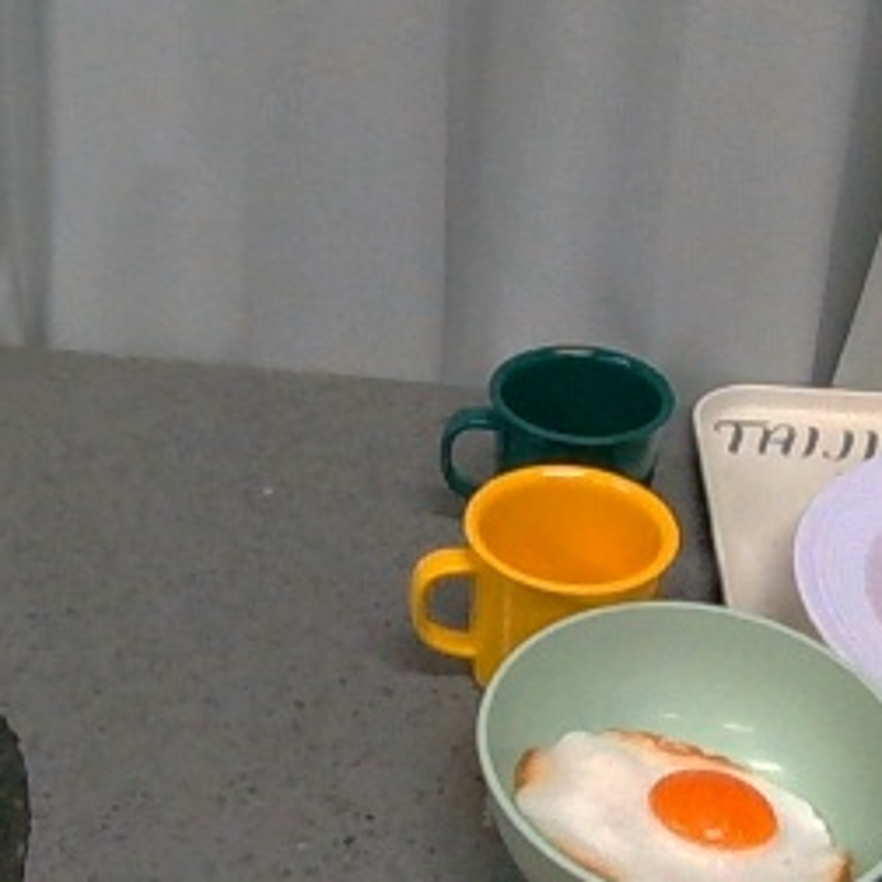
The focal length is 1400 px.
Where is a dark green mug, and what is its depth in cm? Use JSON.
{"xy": [561, 404], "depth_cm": 60.3}
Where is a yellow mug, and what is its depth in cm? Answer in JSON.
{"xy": [561, 537], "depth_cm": 52.3}
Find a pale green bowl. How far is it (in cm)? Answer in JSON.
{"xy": [708, 677], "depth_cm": 47.4}
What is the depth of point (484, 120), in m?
0.652
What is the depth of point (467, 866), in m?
0.449
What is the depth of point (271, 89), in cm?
64.0
